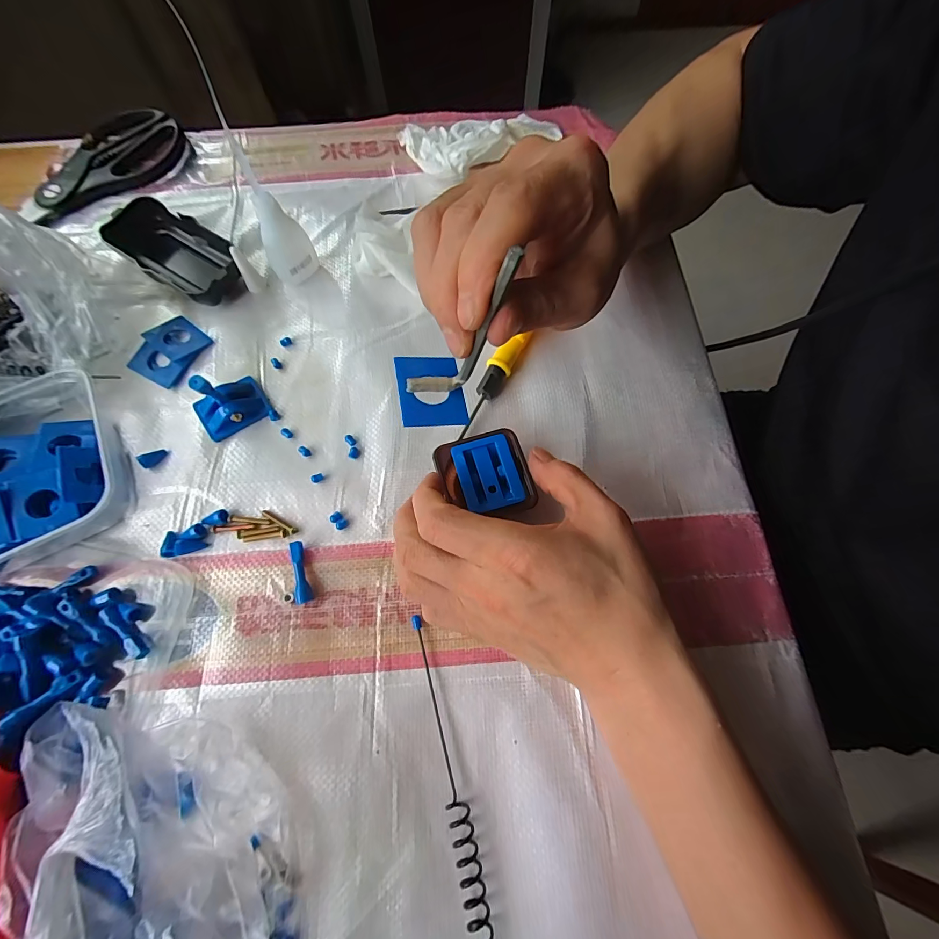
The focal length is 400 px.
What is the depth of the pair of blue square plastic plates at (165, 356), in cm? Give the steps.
Edge pixels: (191, 322), (144, 378)
Actual span: about 5.4 cm
Span in pixels = sqrt((191 - 144)^2 + (378 - 322)^2) = 73 px
Depth = focal length * actual span / span in pixels = 400 * 5.4 / 73 = 29.6 cm
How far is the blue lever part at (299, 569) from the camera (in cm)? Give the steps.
Edge pixels: (298, 540), (303, 604)
Actual span: about 3.9 cm
Span in pixels = sqrt((303 - 298)^2 + (604 - 540)^2) = 64 px
Depth = focal length * actual span / span in pixels = 400 * 3.9 / 64 = 24.4 cm
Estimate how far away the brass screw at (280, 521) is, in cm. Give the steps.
Edge pixels: (261, 511), (296, 534)
Actual span: about 2.7 cm
Span in pixels = sqrt((296 - 261)^2 + (534 - 511)^2) = 42 px
Depth = focal length * actual span / span in pixels = 400 * 2.7 / 42 = 25.7 cm
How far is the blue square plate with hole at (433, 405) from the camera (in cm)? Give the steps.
Edge pixels: (398, 393), (464, 393)
Actual span: about 3.2 cm
Span in pixels = 464 - 398 = 66 px
Depth = focal length * actual span / span in pixels = 400 * 3.2 / 66 = 19.4 cm
